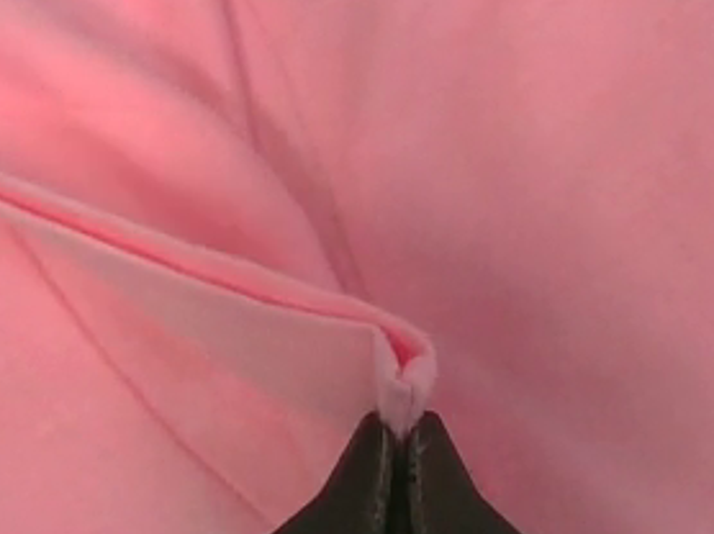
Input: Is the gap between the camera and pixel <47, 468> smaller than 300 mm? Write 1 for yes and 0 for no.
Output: 1
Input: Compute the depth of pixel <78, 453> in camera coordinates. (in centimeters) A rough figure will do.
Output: The depth is 20 cm.
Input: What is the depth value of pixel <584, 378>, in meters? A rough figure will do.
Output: It's 0.19 m away.
